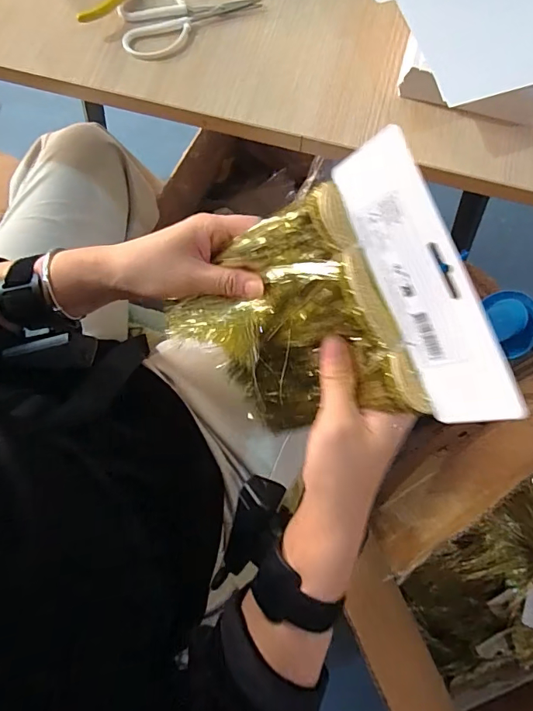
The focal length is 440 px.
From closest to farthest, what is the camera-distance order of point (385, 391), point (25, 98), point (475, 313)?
point (475, 313) → point (385, 391) → point (25, 98)

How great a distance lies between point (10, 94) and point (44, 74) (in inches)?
43.92

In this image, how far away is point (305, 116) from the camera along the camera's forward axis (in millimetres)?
398

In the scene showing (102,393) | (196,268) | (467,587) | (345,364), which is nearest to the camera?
(345,364)

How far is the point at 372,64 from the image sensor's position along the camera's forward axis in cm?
39.9

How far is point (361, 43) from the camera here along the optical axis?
404mm

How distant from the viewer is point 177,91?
40.1 cm

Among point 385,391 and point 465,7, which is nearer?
point 385,391

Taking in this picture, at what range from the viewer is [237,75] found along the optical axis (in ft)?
1.327

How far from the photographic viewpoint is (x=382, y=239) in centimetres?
24.7

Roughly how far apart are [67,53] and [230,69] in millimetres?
164

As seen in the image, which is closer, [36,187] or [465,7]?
[465,7]

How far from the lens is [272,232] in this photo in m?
0.298

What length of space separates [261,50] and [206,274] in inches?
10.38

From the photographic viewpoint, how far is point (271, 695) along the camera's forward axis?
321 millimetres

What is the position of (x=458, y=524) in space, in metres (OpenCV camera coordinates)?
(0.204, 0.168, 0.489)

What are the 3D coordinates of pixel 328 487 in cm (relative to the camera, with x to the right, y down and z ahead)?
(4.2, 7.8, 30.0)

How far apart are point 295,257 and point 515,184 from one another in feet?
0.804

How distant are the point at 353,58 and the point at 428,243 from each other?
30.2 cm

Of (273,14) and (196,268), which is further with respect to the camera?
(273,14)

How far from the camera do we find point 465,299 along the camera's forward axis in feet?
0.735

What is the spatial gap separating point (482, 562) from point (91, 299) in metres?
0.669

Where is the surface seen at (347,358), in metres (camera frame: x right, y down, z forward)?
(0.057, -0.003, 0.306)
